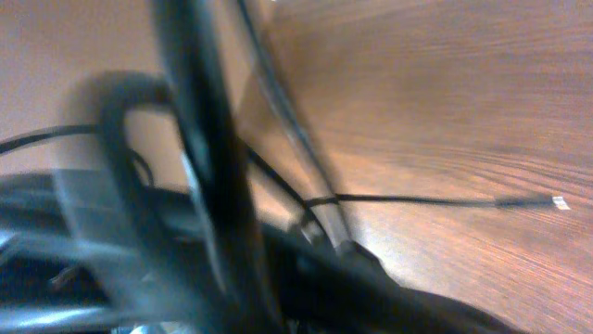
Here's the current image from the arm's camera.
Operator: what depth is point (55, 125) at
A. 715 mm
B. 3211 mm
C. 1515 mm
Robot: A
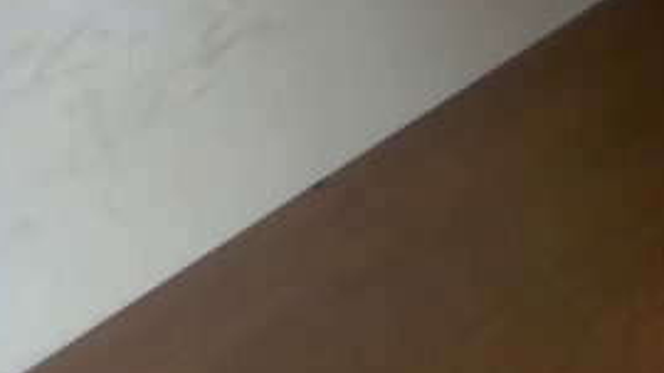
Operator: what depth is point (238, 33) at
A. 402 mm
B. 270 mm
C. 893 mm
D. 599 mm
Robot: D
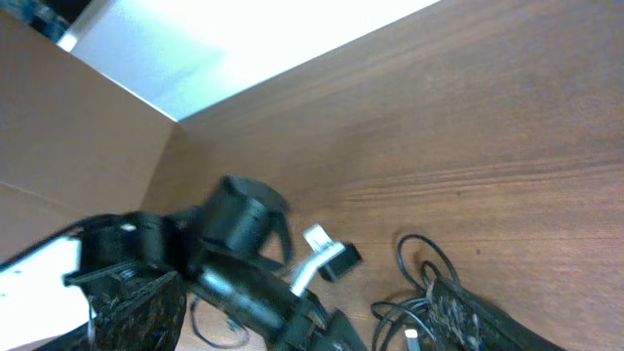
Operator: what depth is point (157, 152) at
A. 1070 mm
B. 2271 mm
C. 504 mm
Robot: A
